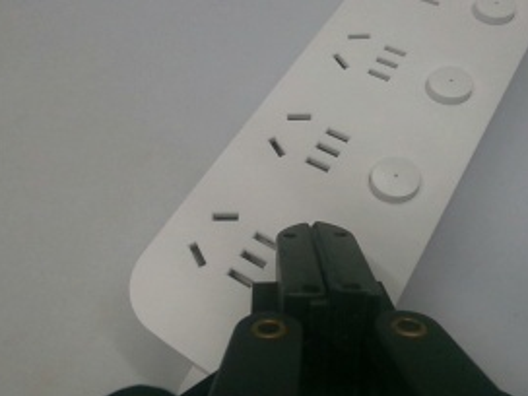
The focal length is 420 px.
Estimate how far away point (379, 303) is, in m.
0.072
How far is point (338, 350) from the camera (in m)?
0.074
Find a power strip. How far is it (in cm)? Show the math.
Location: (346, 156)
Edge pixels: (266, 100), (432, 231)
Apparent span = √((432 - 266)² + (231 - 100)²) = 211 px
Physical span ≈ 6.7 cm
Depth = focal length · physical span / apparent span = 420 · 6.7 / 211 = 13.3 cm
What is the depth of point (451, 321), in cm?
13.6
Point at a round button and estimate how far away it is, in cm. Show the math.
Location: (395, 173)
Edge pixels: (369, 179), (420, 179)
Apparent span = 420 - 369 = 51 px
Physical span ≈ 1.4 cm
Depth = focal length · physical span / apparent span = 420 · 1.4 / 51 = 11.5 cm
